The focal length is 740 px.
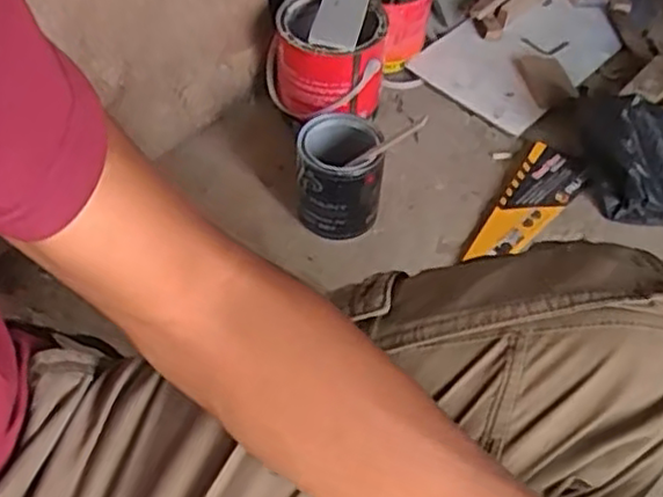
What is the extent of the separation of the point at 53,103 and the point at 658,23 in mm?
1317

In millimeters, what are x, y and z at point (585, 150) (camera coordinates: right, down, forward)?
(353, -137, 1016)

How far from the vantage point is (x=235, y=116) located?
1076 mm

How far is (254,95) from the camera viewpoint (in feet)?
3.675

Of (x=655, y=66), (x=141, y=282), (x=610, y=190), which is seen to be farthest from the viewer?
(x=655, y=66)

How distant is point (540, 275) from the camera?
0.401 m

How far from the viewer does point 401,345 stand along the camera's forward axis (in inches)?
15.77

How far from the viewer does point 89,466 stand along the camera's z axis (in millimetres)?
414

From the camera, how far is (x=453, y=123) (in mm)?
1110

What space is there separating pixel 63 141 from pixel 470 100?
36.06 inches

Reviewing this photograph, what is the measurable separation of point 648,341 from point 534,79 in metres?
0.872

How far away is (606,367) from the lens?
1.221ft

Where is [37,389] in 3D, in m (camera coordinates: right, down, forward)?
(-0.168, 0.081, 0.424)

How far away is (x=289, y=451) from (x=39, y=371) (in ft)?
0.570

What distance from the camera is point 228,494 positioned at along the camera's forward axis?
0.404 m

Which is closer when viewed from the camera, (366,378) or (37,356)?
(366,378)

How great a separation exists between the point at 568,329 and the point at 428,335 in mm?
73

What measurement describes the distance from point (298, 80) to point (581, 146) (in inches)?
15.85

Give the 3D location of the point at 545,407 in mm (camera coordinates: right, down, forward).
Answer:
(111, 82, 379)

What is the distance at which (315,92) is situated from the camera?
1002 mm

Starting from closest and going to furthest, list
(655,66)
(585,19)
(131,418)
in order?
(131,418)
(655,66)
(585,19)

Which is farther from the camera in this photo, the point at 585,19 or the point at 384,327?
the point at 585,19

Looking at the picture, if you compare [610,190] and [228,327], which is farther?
[610,190]
